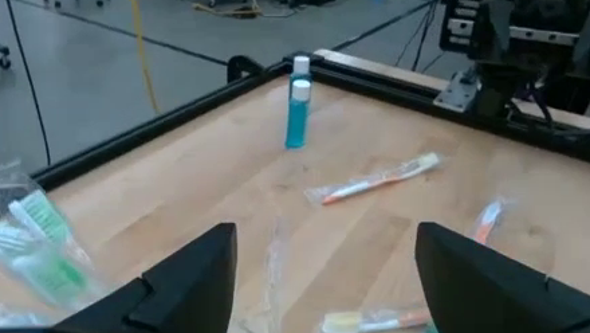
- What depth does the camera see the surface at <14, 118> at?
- 8.0 ft
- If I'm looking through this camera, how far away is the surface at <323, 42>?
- 13.1 ft
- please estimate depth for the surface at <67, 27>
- 12.8 ft
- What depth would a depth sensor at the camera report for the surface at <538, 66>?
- 1.4 ft
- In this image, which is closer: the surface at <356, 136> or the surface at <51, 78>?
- the surface at <356, 136>
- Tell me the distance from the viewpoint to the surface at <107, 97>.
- 9.0 ft
